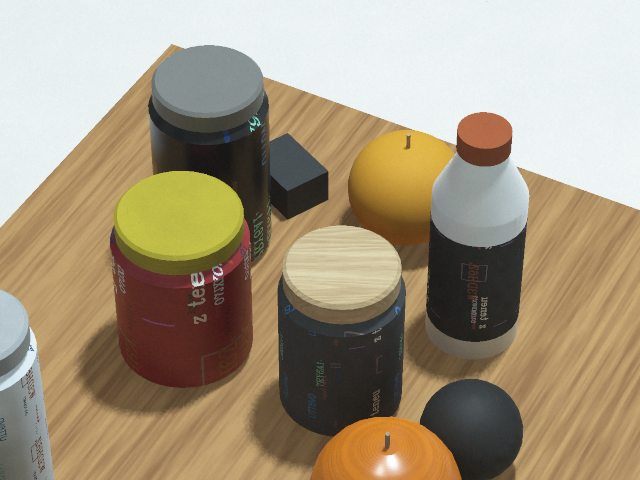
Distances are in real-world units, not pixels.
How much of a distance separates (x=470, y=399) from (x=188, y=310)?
16.3 centimetres

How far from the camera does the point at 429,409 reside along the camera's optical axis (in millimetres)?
1202

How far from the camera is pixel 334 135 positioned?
142.9 cm

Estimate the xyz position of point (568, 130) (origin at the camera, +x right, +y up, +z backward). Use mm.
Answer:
(160, 71, -1433)

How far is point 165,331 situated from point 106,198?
0.18m

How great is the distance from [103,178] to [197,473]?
0.25 meters

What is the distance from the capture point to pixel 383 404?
1.23 meters

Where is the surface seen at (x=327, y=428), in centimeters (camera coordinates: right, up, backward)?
(0.4, -10.5, -123.5)

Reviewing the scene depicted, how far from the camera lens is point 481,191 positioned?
120.7cm

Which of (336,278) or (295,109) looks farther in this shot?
(295,109)

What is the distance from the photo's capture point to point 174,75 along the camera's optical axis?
4.175 feet

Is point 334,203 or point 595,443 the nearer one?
point 595,443

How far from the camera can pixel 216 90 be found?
1263 mm

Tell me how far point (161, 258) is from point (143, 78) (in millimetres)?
296

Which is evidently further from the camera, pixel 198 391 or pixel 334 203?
pixel 334 203

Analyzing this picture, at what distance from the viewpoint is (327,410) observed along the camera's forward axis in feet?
4.02

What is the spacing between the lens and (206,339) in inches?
48.85
